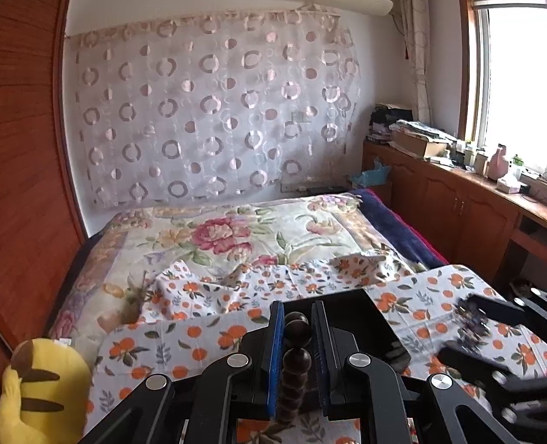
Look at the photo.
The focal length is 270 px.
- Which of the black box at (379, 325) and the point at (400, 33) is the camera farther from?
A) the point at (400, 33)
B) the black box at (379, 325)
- A
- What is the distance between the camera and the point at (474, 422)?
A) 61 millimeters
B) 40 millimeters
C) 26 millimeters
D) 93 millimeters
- B
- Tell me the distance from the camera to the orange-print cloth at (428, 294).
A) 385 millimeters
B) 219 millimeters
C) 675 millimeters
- A
